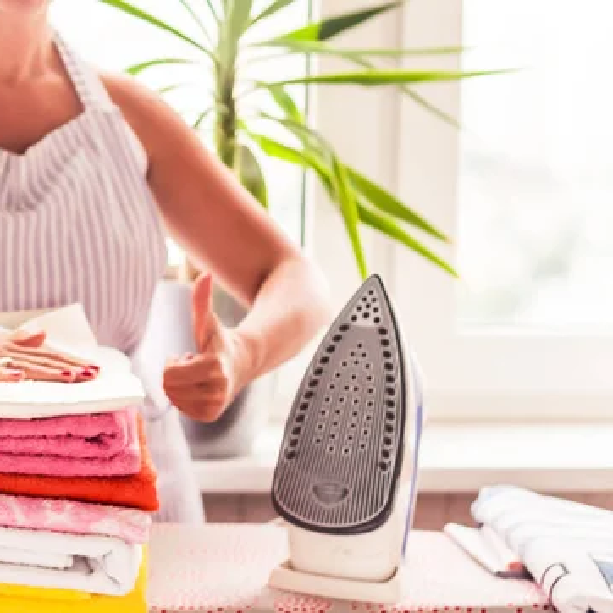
**Question:** ok so the surface at column 124, row 319 and the steam iron seen at column 351, row 459, which one is further away from the camera in this shot
**Answer:** surface at column 124, row 319

**Question:** The white striped apron seen at column 21, row 231: how much farther than the pink towel seen at column 7, row 508, in meters? Digits only.
**Answer:** 0.42

**Question:** Camera distance of the orange towel seen at column 17, row 483, in meters? Digits only.
**Answer:** 1.63

**Question:** Depth of the surface at column 85, row 412 from the viewer, in meters? Digits only.
**Answer:** 1.61

